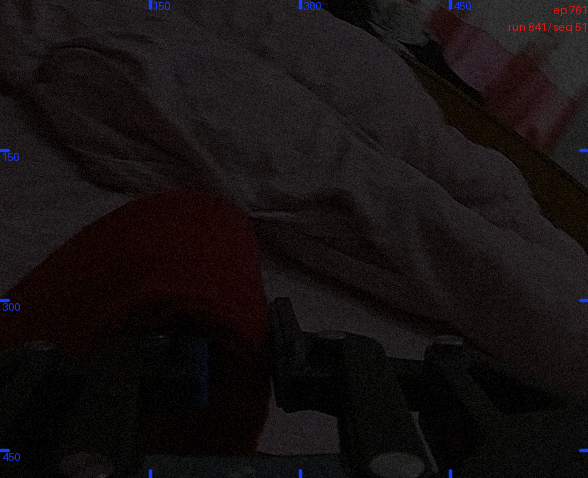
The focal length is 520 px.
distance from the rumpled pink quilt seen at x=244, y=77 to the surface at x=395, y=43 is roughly 180.7 cm
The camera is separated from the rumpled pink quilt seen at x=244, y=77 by 67.5 cm.
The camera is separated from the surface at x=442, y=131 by 120.4 cm.
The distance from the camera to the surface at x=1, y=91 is 60.8 cm.
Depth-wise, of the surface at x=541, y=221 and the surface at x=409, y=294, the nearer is the surface at x=409, y=294.
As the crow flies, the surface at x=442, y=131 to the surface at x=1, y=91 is 95.8 cm.
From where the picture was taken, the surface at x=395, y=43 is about 226.4 cm away.
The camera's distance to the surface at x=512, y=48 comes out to 244.3 cm.
